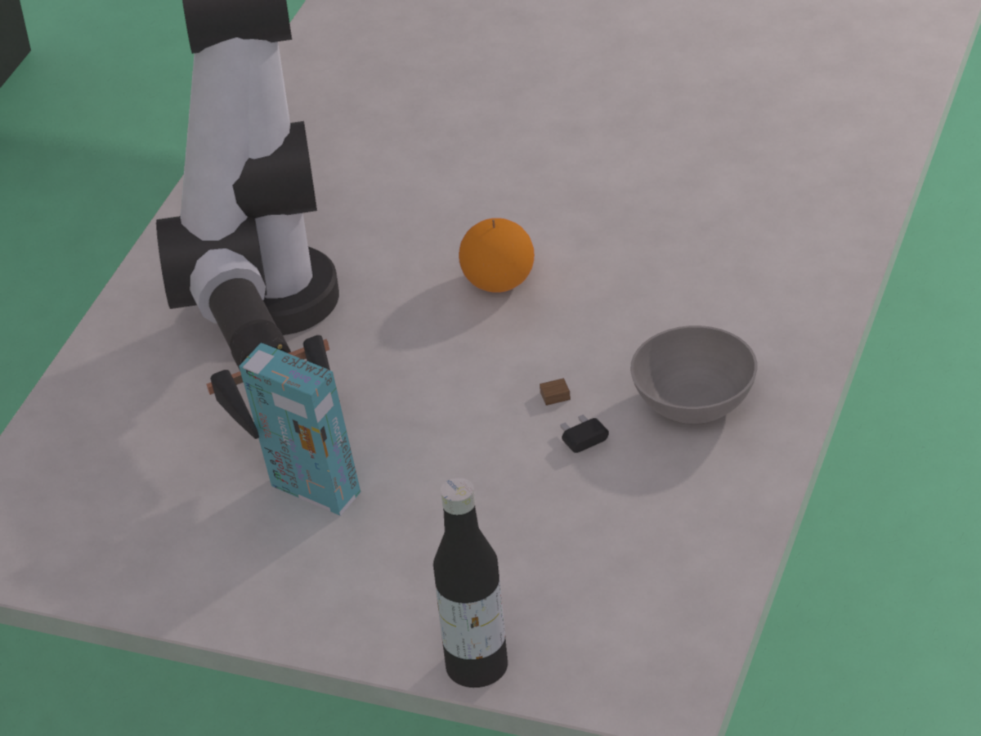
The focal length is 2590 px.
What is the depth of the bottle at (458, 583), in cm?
239.1
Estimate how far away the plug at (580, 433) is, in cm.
271.3
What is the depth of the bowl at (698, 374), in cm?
271.5
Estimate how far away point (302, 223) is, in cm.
283.5
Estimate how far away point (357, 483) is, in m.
2.652
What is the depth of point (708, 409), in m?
2.656
